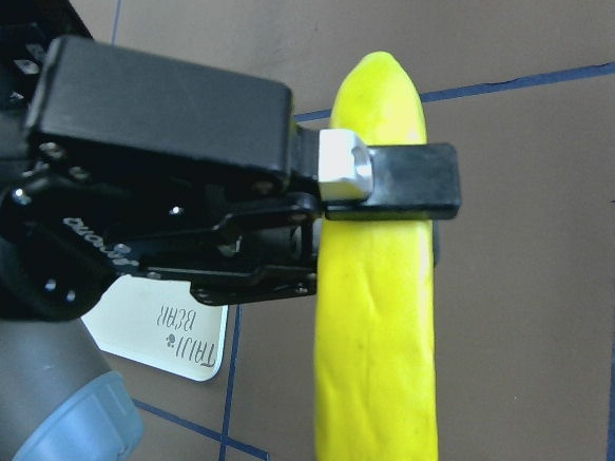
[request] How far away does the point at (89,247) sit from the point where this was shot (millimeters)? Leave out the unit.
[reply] 155
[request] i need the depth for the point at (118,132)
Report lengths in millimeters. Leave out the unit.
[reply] 106
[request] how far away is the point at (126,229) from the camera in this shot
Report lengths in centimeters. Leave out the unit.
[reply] 14.5
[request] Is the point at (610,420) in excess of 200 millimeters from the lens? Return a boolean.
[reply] true
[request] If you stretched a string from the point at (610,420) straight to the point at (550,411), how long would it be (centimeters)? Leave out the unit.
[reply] 4.1
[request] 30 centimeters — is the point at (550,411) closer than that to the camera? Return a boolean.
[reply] false
